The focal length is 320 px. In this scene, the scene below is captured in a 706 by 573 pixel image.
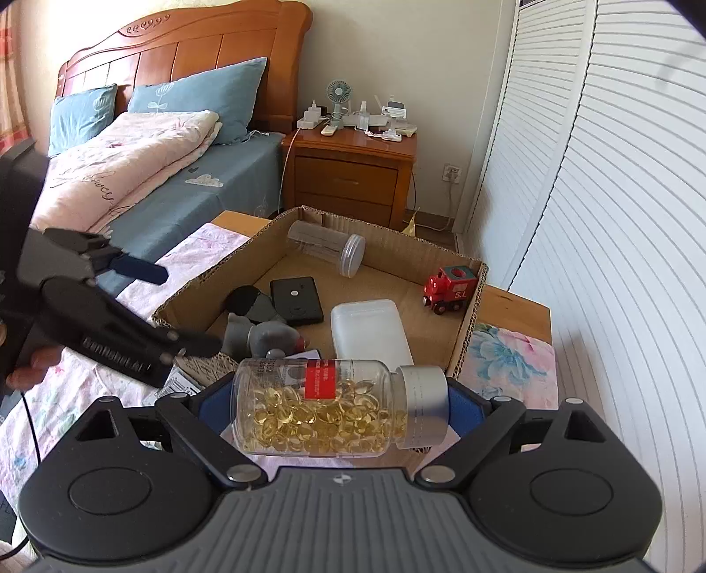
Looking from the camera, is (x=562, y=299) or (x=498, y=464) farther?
(x=562, y=299)

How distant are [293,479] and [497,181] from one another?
4.253ft

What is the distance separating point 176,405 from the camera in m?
0.08

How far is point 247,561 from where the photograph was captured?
0.04 m

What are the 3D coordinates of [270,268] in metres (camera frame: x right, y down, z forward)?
(-0.093, -0.044, 0.413)

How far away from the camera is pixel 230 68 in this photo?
1.00m

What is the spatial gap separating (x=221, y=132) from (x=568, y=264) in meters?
1.15

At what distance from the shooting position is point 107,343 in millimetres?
130

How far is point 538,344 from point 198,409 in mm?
399

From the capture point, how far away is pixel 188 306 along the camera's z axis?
29.8 cm

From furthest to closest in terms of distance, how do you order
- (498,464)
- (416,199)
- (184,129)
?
(416,199) > (184,129) > (498,464)

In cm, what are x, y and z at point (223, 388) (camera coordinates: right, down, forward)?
(-4.4, 3.1, 11.1)

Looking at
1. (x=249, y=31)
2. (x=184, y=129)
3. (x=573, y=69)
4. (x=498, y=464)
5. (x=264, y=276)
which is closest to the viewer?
(x=498, y=464)

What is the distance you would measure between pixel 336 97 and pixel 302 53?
30.7 cm

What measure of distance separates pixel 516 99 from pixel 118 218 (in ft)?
4.31

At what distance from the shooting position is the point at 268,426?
100 mm

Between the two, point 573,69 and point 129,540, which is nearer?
point 129,540

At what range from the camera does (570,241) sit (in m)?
0.50

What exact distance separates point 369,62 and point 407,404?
1461 millimetres

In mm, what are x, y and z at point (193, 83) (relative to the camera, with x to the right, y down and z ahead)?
(-600, -878, 1001)

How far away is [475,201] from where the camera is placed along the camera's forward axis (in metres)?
1.38

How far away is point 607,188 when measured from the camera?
377 mm

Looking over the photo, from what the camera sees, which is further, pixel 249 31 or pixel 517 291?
pixel 249 31
